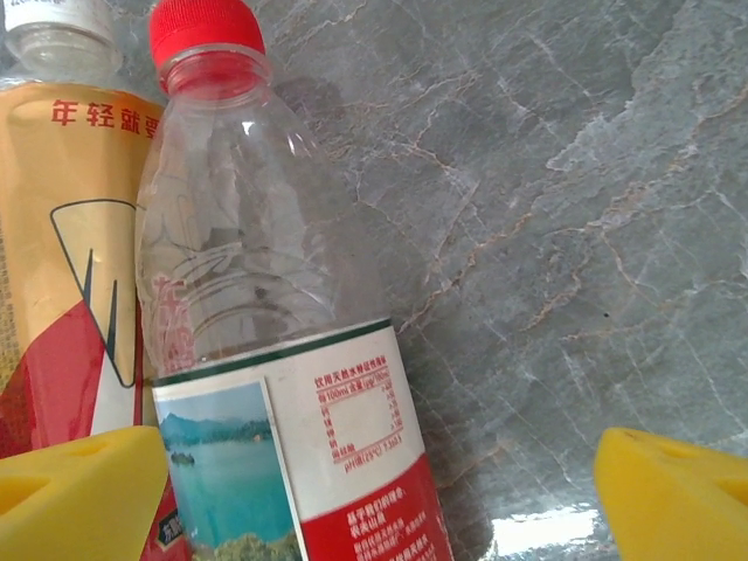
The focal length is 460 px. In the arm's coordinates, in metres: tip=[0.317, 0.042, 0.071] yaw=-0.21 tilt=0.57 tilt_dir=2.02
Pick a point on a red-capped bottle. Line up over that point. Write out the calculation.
Red-capped bottle: pixel (289, 426)
Going straight down, the gripper lands at: (404, 425)
Gap right in the picture ≈ -0.019 m
Gap up in the picture ≈ 0.003 m
Picture right, in the arm's axes = (cos(yaw), sin(yaw)) = (cos(-0.21), sin(-0.21)) = (0.978, -0.208)
Picture up, in the arm's axes = (-sin(yaw), cos(yaw)) = (0.208, 0.978)
Move = gap right × picture right + gap up × picture up = -0.019 × (0.978, -0.208) + 0.003 × (0.208, 0.978) = (-0.018, 0.007) m
Goal = tip + move = (0.317, 0.042) + (-0.018, 0.007) = (0.299, 0.049) m
Distance to move = √((-0.018)² + 0.007²) = 0.019 m
Lined up before moving (within 0.02 m)? 0.019 < 0.02, so yes
